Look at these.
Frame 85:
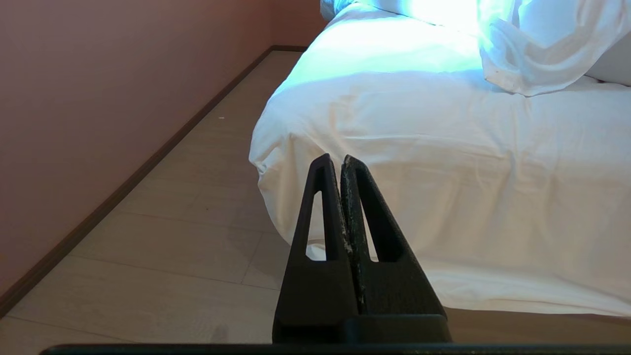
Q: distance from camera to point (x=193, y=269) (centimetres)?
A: around 90.8 centimetres
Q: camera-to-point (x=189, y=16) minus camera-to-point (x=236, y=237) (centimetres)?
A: around 44.6 centimetres
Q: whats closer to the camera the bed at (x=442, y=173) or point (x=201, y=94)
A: the bed at (x=442, y=173)
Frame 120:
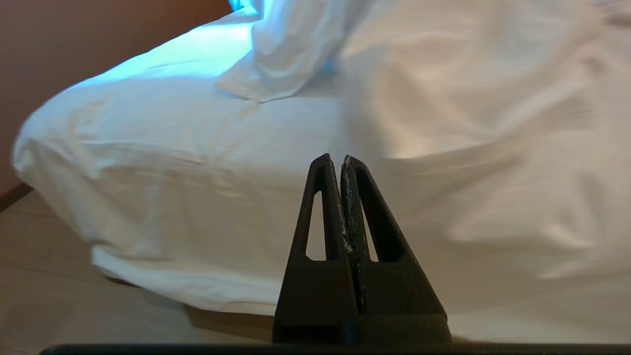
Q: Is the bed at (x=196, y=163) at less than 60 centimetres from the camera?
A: yes
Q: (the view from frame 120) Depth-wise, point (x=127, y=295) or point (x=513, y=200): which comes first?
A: point (x=513, y=200)
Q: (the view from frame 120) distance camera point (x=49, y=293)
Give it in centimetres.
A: around 85.7 centimetres
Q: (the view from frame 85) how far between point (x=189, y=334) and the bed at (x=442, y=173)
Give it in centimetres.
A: around 69.4 centimetres
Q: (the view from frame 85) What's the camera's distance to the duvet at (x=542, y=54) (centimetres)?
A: around 44.7 centimetres
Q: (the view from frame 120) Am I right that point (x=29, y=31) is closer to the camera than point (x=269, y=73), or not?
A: no
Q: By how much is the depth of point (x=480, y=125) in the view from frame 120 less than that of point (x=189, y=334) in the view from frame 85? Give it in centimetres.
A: 58.2 centimetres
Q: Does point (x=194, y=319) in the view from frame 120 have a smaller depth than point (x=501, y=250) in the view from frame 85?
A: no
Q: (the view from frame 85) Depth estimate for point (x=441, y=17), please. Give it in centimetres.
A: around 80.1 centimetres
